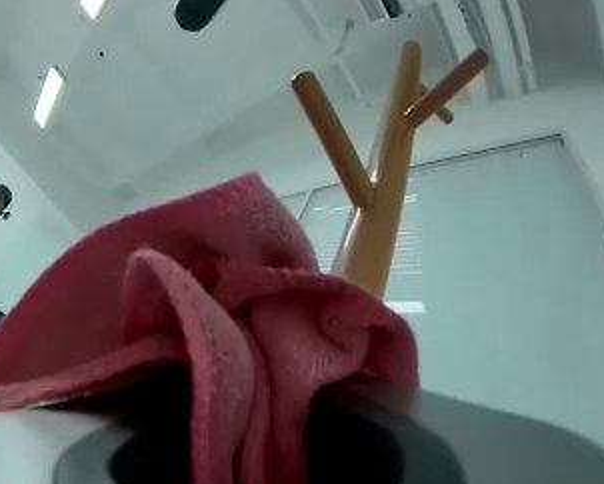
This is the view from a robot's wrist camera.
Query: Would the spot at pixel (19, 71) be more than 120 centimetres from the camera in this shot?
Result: yes
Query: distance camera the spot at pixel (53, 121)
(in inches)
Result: 98.5 inches
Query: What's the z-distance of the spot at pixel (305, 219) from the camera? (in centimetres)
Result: 118.8 centimetres
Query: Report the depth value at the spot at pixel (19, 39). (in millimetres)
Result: 1804 millimetres
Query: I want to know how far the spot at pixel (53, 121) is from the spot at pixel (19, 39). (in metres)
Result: 0.952 metres
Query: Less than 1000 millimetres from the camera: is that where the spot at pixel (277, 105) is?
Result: no
